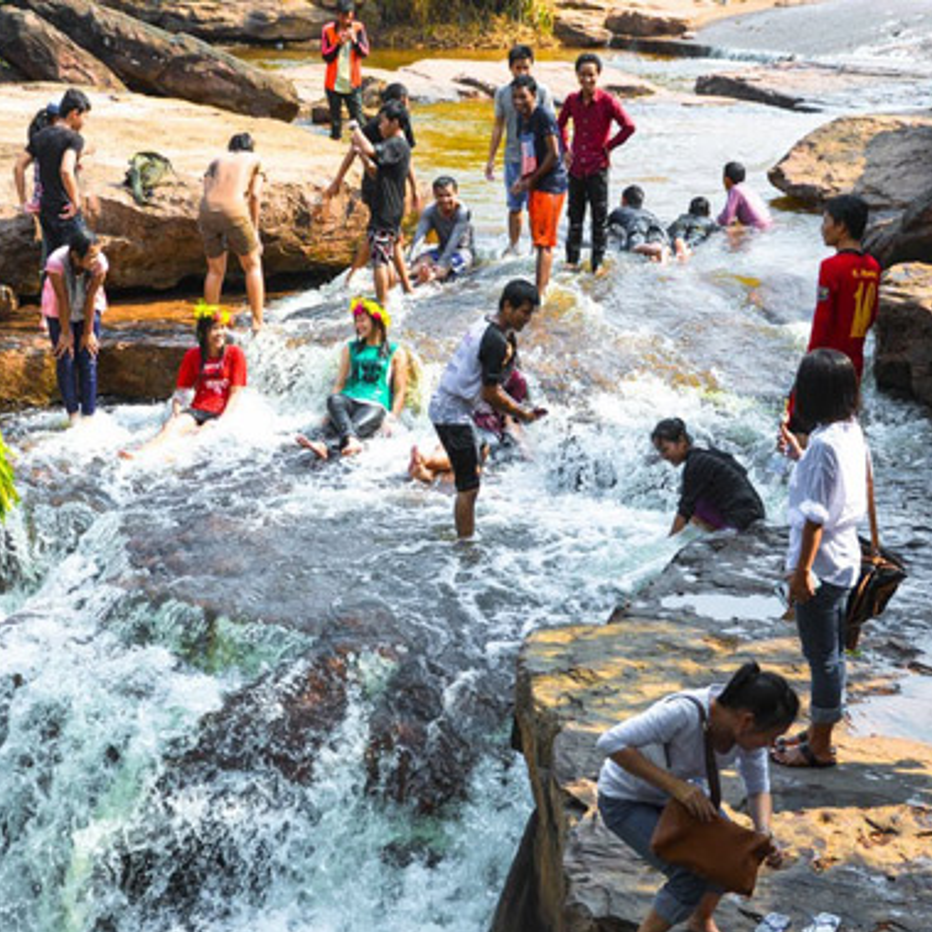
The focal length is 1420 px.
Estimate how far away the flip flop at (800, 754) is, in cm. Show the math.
Edges: (771, 755), (834, 755)
Actual size ≈ 24.0 cm
Size in the image = 834 - 771 = 63 px
Distance = focal length × actual size / size in the image = 1420 × 24.0 / 63 = 541.0 cm
